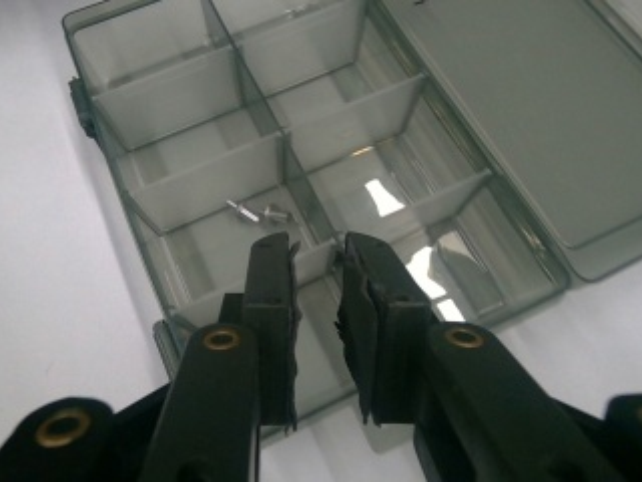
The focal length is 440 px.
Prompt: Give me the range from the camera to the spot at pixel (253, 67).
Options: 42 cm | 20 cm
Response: 20 cm

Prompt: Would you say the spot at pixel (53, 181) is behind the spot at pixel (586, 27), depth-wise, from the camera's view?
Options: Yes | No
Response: No

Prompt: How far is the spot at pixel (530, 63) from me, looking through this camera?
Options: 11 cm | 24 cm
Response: 24 cm

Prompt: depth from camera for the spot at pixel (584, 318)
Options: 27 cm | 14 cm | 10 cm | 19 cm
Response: 19 cm

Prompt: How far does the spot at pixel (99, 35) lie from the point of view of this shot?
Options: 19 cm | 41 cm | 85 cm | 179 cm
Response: 19 cm

